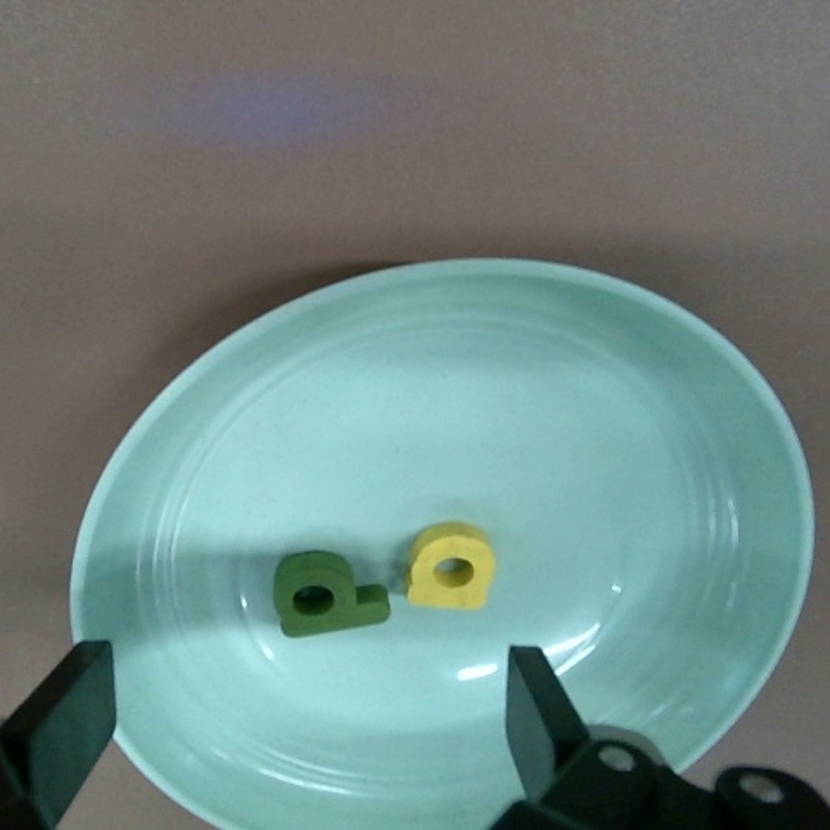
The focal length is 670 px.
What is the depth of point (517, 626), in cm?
21.1
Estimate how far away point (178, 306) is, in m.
0.17
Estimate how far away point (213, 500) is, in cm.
18.2
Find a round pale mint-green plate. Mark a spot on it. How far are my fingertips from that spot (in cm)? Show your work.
Where the fingertips would meet: at (316, 661), depth ≈ 16.4 cm
Round pale mint-green plate: at (633, 433), depth ≈ 18.4 cm
Forward = object depth - fingertip depth = 18.4 - 16.4 = 2.0 cm
Right of the fingertips ≈ 8.6 cm
Down from the fingertips ≈ -5.5 cm
Straight-line distance = √(forward² + right² + down²) = √(2.0² + 8.6² + (-5.5)²) = 10.4 cm
